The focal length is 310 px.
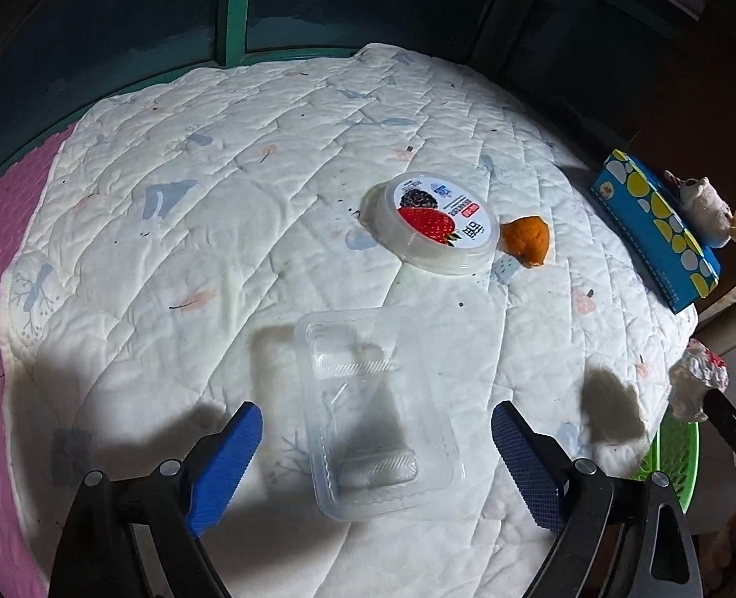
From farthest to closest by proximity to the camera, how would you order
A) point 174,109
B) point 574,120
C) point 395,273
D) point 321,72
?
point 574,120 > point 321,72 > point 174,109 > point 395,273

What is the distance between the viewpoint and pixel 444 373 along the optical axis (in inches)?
6.27

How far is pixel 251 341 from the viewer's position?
5.86 inches

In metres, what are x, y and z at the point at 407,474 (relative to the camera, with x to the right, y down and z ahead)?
(0.019, 0.083, 0.127)

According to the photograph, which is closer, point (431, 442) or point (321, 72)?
point (431, 442)

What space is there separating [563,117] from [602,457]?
29.18 inches

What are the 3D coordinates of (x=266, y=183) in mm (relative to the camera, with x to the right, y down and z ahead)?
(-77, -89, 214)

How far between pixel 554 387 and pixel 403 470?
0.371 feet

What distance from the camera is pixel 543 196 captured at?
289 millimetres

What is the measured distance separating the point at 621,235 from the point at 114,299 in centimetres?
52.7

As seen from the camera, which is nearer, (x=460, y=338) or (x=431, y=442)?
(x=431, y=442)

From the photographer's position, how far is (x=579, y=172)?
14.59 inches

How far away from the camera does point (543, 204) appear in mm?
280

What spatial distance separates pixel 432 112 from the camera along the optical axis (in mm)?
346

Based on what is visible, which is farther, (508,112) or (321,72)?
(508,112)

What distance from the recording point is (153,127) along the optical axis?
0.798 ft

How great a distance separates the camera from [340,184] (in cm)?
22.6

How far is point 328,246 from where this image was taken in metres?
0.190

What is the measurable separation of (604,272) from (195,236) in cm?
36.2

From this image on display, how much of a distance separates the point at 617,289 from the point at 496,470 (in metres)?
0.238

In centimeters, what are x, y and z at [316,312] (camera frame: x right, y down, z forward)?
(-2.8, 0.7, 16.5)

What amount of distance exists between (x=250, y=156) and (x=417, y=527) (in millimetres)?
287

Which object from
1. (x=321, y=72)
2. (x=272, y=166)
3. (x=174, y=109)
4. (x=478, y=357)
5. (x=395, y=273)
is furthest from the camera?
(x=321, y=72)
